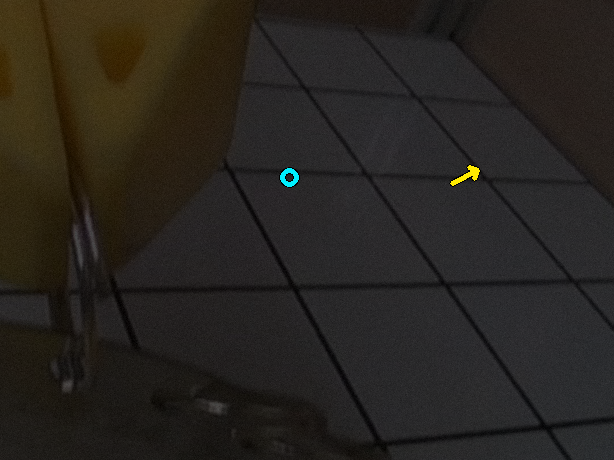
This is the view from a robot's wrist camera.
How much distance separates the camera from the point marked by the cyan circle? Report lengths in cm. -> about 56.4 cm
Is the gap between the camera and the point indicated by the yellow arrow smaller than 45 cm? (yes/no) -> no
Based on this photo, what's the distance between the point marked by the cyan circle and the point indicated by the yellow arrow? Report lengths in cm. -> about 16.1 cm
